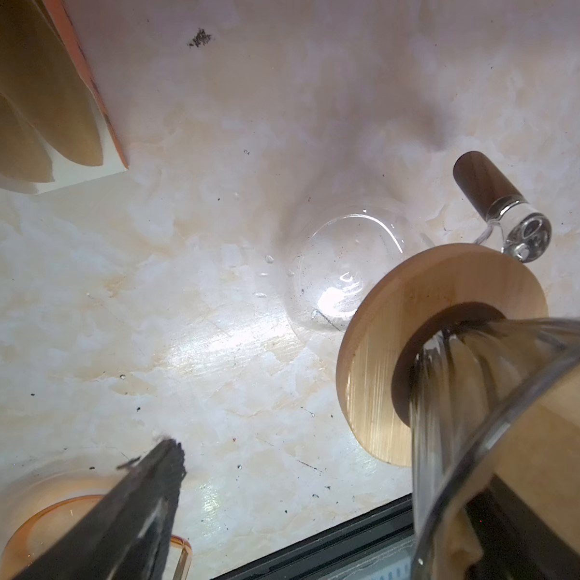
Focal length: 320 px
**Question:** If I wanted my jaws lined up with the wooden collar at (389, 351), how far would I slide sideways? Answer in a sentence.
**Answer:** Laterally, the wooden collar at (389, 351) lies away from the gripper tips by 3 centimeters to the right.

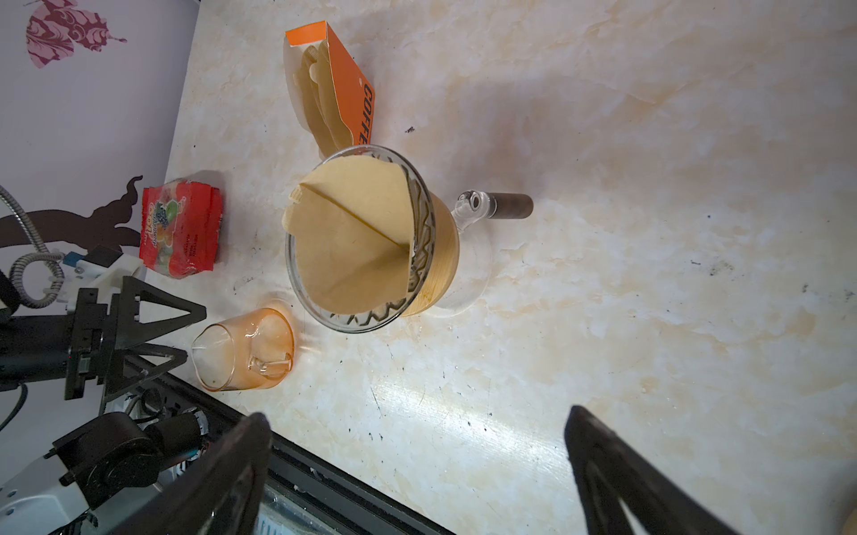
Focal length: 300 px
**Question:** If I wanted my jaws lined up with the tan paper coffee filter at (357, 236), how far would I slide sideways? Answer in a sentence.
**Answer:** Laterally, the tan paper coffee filter at (357, 236) lies away from the gripper tips by 4 centimeters to the left.

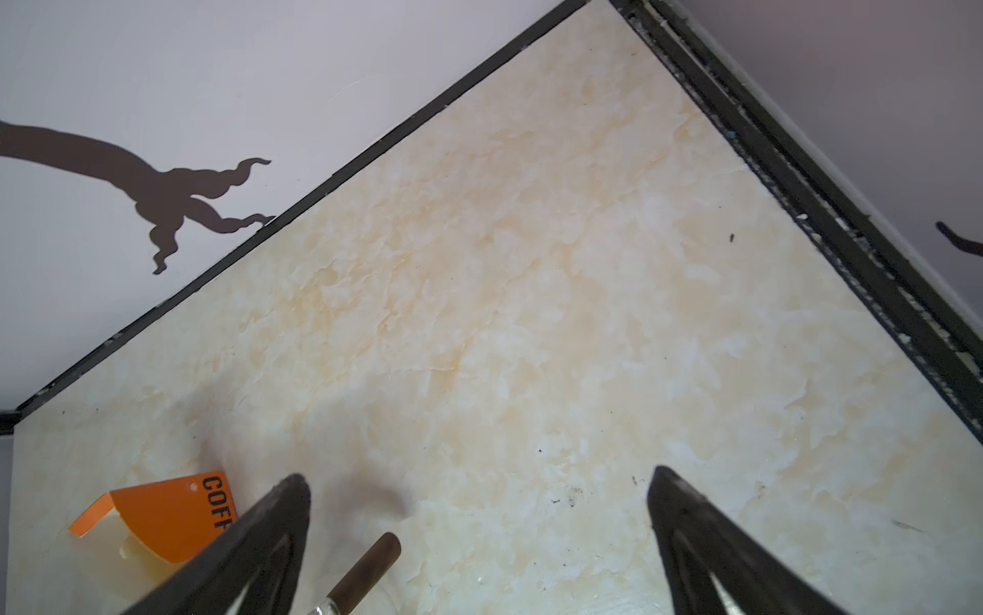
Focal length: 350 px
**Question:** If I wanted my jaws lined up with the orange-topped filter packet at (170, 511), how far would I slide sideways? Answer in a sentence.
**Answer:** Laterally, the orange-topped filter packet at (170, 511) lies away from the gripper tips by 30 centimeters to the left.

